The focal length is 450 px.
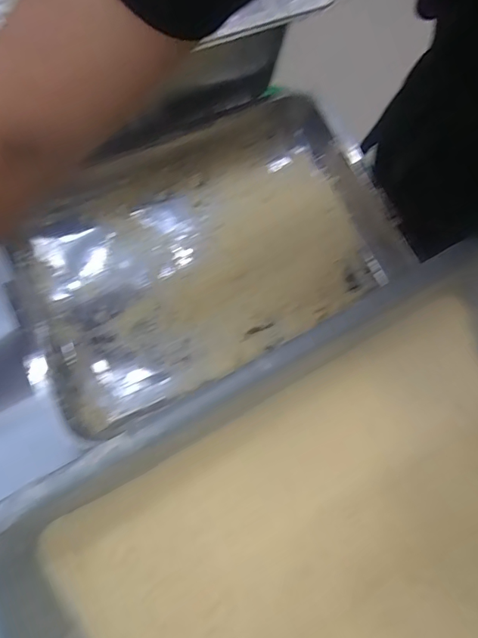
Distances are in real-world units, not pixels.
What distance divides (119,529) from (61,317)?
211 mm

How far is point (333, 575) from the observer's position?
37.0 centimetres

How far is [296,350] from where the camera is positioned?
0.320 m

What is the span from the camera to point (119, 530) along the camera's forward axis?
1.171 ft

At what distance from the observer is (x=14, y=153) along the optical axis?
25.7 centimetres

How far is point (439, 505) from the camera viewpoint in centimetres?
37.4

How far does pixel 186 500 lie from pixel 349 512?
0.137 meters

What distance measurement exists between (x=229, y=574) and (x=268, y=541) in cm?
4.0

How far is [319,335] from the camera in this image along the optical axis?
0.325 metres

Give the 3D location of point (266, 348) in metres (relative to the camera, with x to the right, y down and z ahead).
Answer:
(0.028, 0.029, 0.465)

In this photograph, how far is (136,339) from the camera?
1.495ft

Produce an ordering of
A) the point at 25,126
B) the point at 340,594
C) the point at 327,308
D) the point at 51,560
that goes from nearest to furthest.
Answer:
the point at 25,126, the point at 51,560, the point at 340,594, the point at 327,308

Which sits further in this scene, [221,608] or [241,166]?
[241,166]

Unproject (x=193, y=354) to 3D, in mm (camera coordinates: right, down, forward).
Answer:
(-46, 35, 457)

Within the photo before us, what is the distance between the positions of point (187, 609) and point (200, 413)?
0.585 ft

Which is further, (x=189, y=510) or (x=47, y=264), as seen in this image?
(x=47, y=264)

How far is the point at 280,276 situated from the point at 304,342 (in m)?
0.175

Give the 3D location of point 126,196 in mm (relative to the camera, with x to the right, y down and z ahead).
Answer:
(-123, -134, 492)

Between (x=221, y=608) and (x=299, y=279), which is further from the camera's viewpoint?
(x=299, y=279)

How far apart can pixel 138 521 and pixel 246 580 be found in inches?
4.02

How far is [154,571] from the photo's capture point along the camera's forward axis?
1.186 feet

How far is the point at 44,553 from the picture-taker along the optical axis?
32.8 centimetres

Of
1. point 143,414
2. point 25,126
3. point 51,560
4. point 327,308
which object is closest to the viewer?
point 25,126
